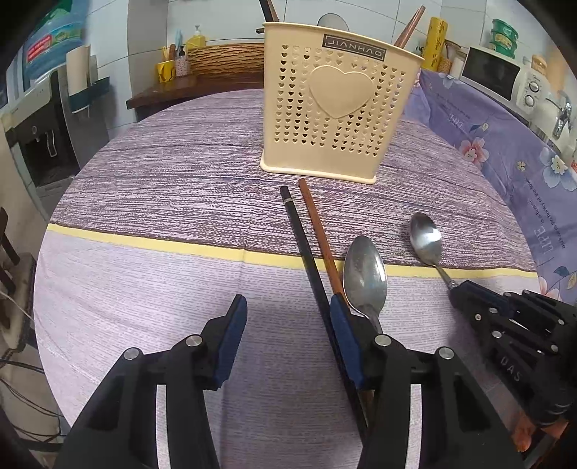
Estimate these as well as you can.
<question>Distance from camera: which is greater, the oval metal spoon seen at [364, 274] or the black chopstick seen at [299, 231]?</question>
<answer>the black chopstick</answer>
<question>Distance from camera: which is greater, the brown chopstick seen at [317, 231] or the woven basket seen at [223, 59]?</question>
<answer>the woven basket</answer>
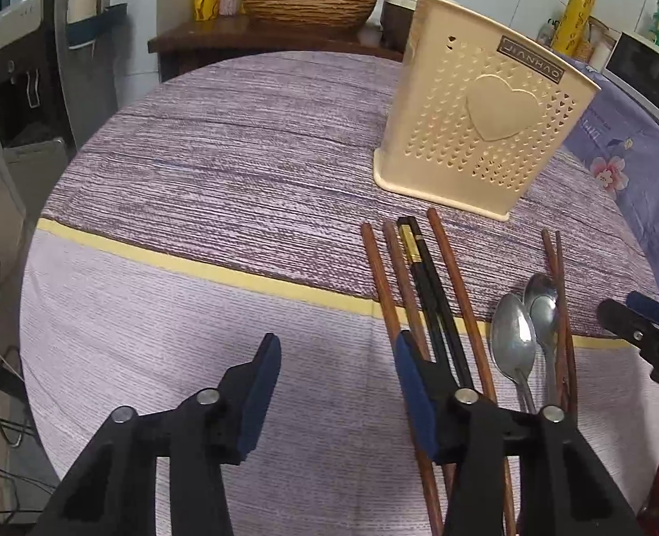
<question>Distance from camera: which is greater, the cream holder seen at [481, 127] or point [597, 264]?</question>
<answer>point [597, 264]</answer>
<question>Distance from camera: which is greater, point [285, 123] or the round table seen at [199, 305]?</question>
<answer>point [285, 123]</answer>
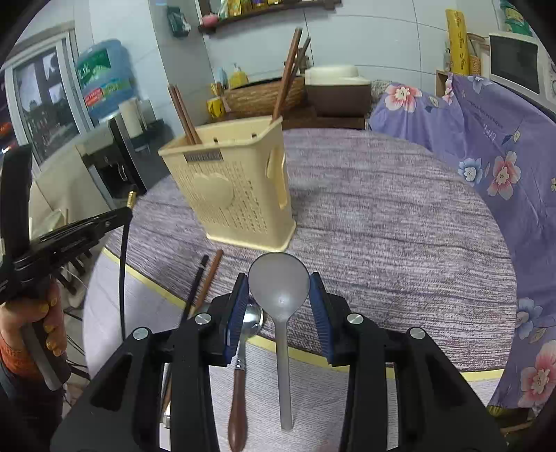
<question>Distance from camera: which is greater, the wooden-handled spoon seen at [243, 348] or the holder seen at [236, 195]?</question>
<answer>the holder</answer>
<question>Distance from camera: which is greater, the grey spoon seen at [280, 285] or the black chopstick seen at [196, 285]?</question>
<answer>the black chopstick</answer>
